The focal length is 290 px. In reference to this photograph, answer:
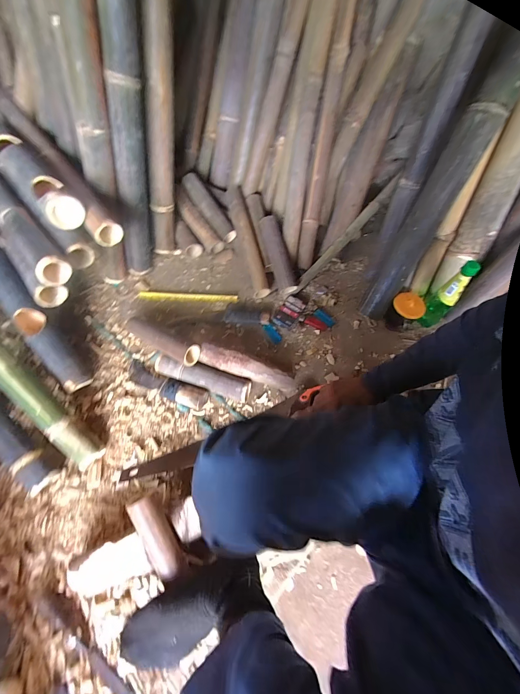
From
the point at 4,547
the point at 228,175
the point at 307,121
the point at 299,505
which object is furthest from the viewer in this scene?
the point at 228,175

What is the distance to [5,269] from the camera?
63.6 cm

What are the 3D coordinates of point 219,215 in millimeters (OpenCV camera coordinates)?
(-130, -417, 919)

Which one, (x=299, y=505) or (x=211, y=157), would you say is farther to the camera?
(x=211, y=157)

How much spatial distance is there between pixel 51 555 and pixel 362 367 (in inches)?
30.79

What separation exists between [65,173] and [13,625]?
2.942 feet

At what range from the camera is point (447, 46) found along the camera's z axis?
714 millimetres

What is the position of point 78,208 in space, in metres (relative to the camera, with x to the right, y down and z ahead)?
(-0.371, -0.283, 0.590)

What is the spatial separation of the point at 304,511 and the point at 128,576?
47.4 centimetres

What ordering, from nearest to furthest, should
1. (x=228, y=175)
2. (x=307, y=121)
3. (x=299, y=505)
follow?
(x=299, y=505), (x=307, y=121), (x=228, y=175)

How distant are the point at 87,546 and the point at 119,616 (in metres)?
0.137

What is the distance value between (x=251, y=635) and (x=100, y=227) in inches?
28.44

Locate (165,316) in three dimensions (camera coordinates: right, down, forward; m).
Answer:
(-0.265, -0.086, 0.811)

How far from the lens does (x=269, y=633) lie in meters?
0.332

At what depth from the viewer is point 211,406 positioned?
2.339 ft

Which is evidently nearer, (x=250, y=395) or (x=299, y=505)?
(x=299, y=505)

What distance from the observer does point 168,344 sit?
69.1 centimetres

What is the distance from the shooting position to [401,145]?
86.8cm

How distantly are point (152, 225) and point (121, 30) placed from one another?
39.4 cm

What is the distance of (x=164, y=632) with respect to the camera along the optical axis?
45.3cm

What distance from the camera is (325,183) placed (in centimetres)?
83.8

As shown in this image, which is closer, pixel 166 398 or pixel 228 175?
pixel 166 398

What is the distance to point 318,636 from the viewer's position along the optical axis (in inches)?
20.27
